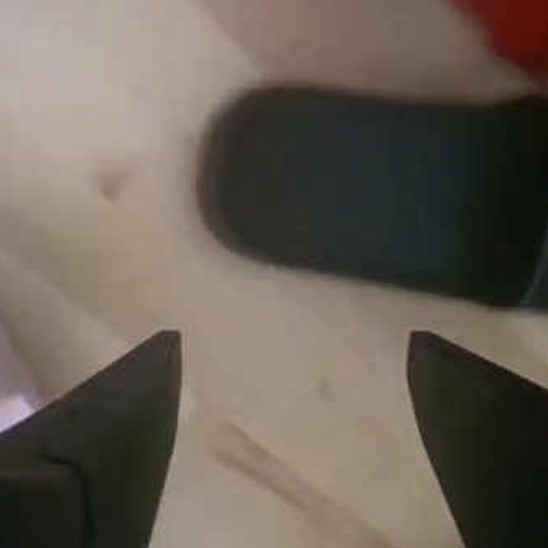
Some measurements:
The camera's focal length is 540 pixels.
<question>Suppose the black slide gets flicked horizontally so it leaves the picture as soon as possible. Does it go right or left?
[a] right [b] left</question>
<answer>[a]</answer>
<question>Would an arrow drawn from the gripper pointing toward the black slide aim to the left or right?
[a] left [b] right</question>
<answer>[b]</answer>
